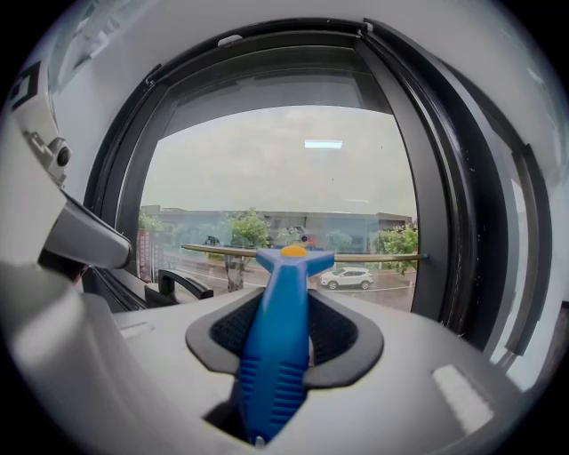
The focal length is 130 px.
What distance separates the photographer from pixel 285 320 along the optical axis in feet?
0.23

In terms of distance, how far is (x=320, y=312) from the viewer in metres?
0.07

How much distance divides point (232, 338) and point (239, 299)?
23 mm

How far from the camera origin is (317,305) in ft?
0.25

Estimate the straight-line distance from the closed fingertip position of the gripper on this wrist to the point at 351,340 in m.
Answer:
0.07

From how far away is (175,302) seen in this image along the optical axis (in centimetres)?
14.2

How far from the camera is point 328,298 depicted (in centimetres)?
7.6

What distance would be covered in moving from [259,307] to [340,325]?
2.04 inches

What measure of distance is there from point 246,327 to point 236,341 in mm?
11

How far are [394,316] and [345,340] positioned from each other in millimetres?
27

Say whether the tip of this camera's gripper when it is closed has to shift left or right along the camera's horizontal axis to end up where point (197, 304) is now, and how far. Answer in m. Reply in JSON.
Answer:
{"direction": "left", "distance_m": 0.043}

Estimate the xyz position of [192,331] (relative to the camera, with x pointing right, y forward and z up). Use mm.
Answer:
(-39, 40, -44)

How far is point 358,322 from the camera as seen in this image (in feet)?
0.17

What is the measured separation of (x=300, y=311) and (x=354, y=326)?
33mm

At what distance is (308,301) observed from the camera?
3.28 inches

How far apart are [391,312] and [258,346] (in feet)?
0.25

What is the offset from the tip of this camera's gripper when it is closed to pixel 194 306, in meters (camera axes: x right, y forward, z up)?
(-0.044, -0.049, 0.009)

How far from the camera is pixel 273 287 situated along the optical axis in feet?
0.28

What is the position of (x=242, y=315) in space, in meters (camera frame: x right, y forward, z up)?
(-0.027, 0.068, -0.054)

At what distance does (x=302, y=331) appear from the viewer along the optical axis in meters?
0.07

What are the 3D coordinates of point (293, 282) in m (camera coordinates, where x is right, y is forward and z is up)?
(0.004, 0.088, -0.040)
